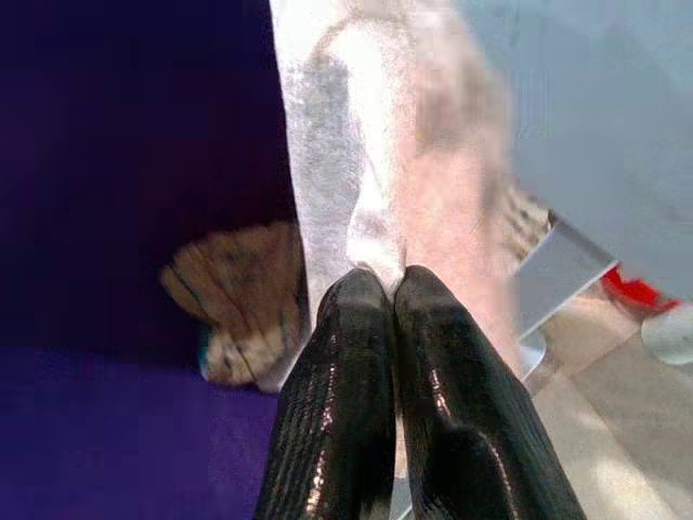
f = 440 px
closer one? the spot at pixel 676,447 / the spot at pixel 455,216
spot at pixel 455,216
closer one? the spot at pixel 412,313 / the spot at pixel 616,156
spot at pixel 412,313
closer one? the spot at pixel 370,190 / the spot at pixel 345,354
spot at pixel 345,354
Report the depth value at the spot at pixel 371,312. In cm, please.
7.5
Give me the direct distance from the spot at pixel 455,216 to the spot at pixel 345,354. In cm, please.
8.2
Could you tell me how far apart the spot at pixel 412,313 and the spot at pixel 676,447 really are in cm?
79.2
dist the spot at pixel 616,156 to the spot at pixel 371,312 in cm?
21.7
